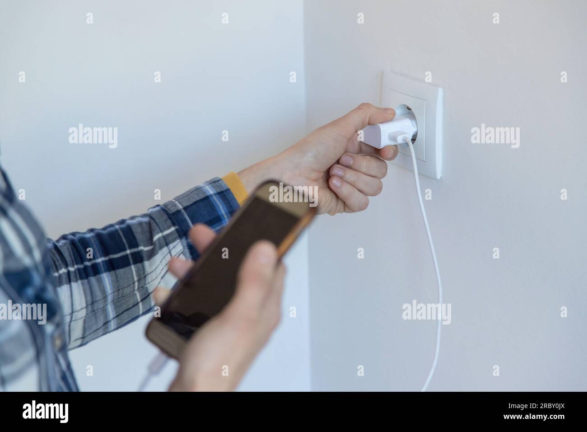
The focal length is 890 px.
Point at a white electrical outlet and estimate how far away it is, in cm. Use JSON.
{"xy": [424, 117], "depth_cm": 77.0}
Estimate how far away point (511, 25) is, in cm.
68.0
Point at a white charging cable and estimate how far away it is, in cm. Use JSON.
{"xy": [435, 264], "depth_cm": 77.5}
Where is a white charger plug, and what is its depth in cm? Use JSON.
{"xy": [391, 131], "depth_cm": 78.1}
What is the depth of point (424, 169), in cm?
78.5
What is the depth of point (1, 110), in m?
0.808
